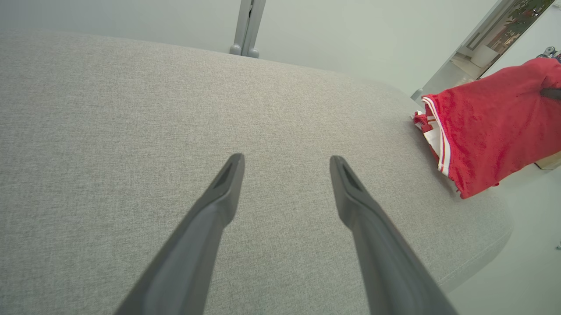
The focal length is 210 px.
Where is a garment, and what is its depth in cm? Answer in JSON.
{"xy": [486, 127], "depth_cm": 35.5}
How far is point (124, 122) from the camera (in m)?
0.230
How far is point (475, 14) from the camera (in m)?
0.887
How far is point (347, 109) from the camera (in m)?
0.413
